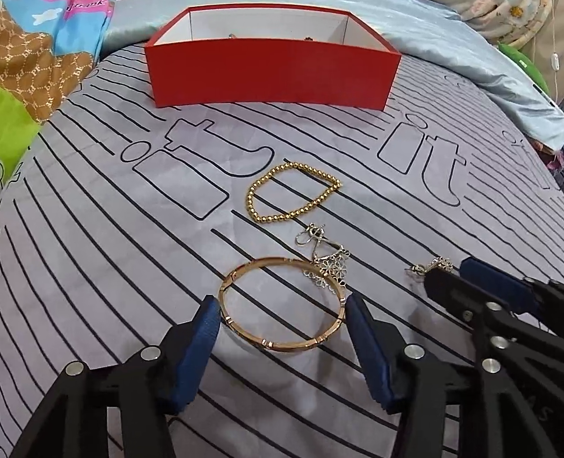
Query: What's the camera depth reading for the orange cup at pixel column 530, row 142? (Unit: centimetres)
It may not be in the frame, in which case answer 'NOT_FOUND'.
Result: NOT_FOUND
Query: Give the pixel coordinates of the red box. It may not be in the frame, in which case answer 'NOT_FOUND'.
Result: column 274, row 70
Query: Say the depth of the gray striped sheet at pixel column 78, row 249. (Unit: centimetres)
It may not be in the frame, in which case answer 'NOT_FOUND'.
Result: 14.2 cm or so.
